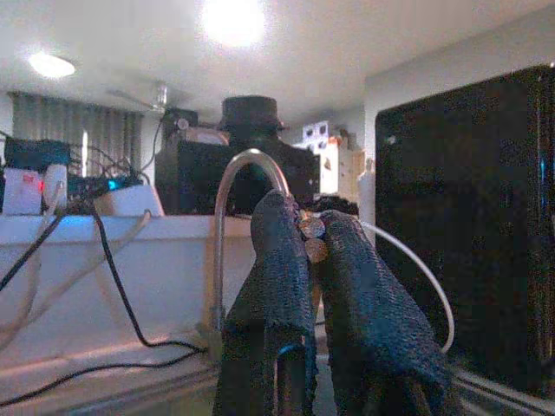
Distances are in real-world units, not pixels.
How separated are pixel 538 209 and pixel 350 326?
522 millimetres

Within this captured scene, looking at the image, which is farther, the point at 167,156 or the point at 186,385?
the point at 167,156

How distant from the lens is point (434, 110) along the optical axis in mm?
570

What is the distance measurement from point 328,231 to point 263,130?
0.70 m

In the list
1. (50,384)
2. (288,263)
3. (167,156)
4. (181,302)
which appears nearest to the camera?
(288,263)

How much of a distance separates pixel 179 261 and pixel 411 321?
1.709 feet

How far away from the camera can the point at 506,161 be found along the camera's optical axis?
484 millimetres

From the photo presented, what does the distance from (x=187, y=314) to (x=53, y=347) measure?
0.18 metres

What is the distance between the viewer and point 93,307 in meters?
0.48

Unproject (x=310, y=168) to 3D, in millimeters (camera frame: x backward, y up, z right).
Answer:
(-787, 99, 75)

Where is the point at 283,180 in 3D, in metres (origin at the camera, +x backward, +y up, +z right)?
(-0.419, 0.038, 0.007)

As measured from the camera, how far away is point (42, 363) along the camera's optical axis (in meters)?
0.46

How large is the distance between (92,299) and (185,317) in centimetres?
14.3

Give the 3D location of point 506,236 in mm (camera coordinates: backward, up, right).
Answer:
(-491, -33, 324)

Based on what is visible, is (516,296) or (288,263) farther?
(516,296)

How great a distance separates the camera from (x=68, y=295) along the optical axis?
461 millimetres

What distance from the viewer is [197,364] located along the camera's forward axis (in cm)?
53.8

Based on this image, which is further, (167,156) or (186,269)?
(167,156)

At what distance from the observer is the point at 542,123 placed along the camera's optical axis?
45.3cm

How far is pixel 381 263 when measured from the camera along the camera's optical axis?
2.99 inches

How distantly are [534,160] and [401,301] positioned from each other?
515 millimetres

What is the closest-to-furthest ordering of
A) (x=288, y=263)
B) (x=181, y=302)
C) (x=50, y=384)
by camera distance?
1. (x=288, y=263)
2. (x=50, y=384)
3. (x=181, y=302)

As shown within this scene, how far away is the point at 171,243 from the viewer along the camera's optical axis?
53.9cm
